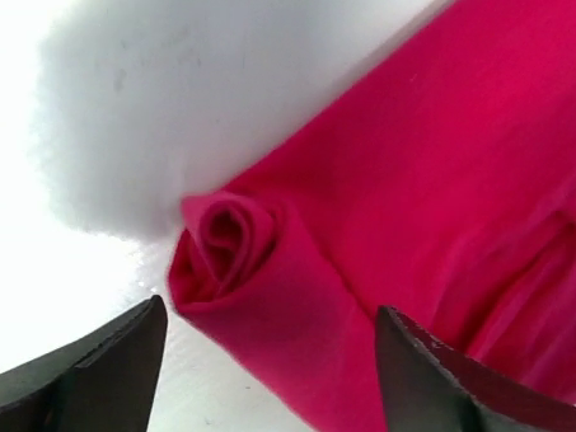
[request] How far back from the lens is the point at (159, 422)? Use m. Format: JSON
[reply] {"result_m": 0.206}
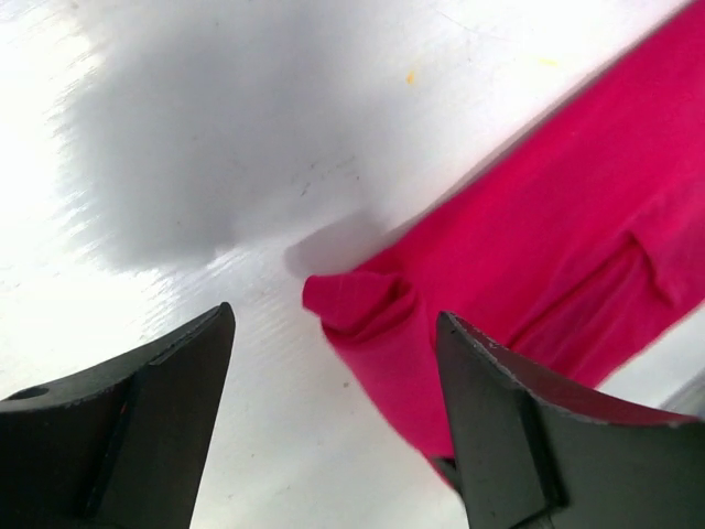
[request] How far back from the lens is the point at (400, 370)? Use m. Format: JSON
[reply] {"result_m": 0.205}
